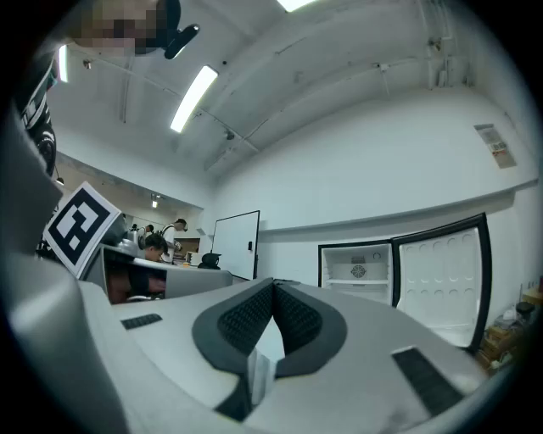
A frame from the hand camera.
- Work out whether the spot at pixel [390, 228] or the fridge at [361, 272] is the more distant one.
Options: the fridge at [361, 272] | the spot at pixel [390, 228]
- the spot at pixel [390, 228]
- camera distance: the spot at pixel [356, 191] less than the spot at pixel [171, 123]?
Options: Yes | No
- Yes
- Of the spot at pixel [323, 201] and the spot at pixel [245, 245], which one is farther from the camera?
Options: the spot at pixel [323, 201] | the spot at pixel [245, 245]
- the spot at pixel [245, 245]
